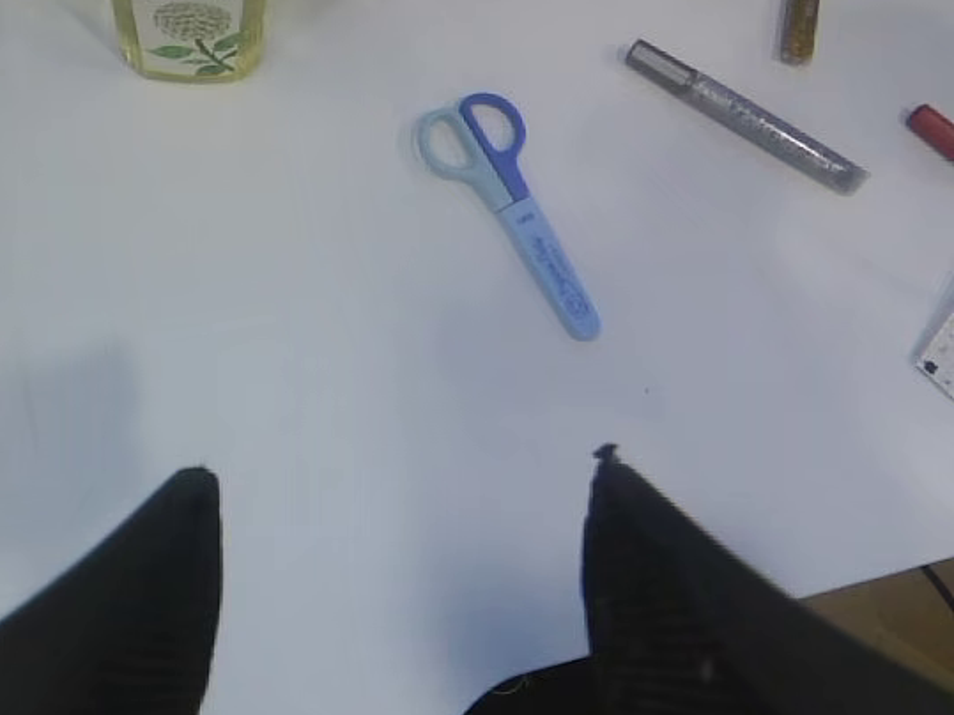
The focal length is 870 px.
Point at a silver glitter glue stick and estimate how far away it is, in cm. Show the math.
Location: (689, 84)
Endpoints: (630, 49), (859, 186)
Apparent size = √((859 − 630)² + (186 − 49)²) = 267 px
True size ≈ 12.9 cm
Depth = focal length × true size / apparent size = 870 × 12.9 / 267 = 42.0 cm
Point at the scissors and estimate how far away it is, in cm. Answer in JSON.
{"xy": [491, 172], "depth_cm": 38.9}
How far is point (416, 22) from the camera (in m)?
0.409
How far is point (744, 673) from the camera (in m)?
0.072
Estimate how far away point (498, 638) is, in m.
0.342
